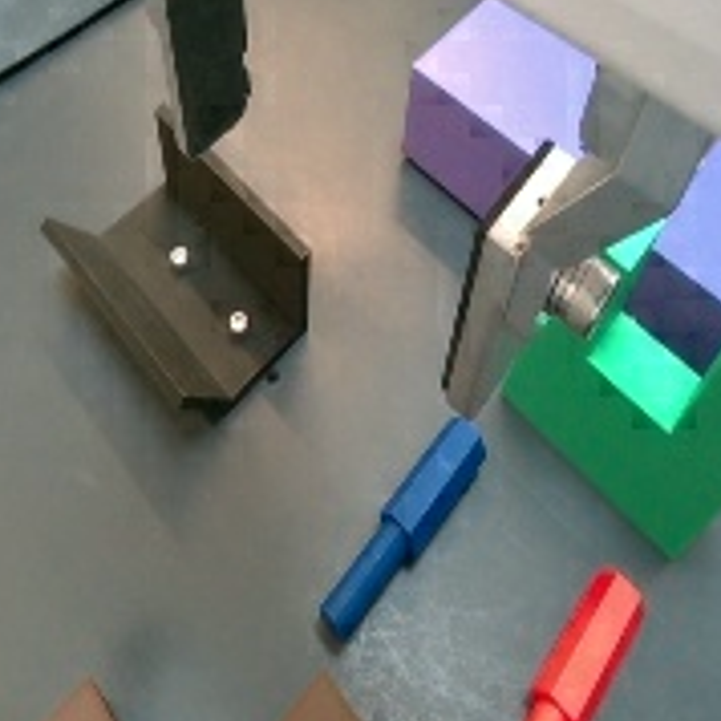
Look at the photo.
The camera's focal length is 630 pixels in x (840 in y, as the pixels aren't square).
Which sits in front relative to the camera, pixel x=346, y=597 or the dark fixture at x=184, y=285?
Pixel x=346, y=597
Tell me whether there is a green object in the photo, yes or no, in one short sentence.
Yes, there is a green object on the right side.
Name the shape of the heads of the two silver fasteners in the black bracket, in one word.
Round
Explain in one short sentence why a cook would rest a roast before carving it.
Resting helps the meat keep its juices when it is cut.
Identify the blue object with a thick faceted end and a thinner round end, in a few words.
A blue stepped peg
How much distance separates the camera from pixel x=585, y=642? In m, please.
Roughly 0.272 metres
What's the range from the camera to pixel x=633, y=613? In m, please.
Roughly 0.280 metres
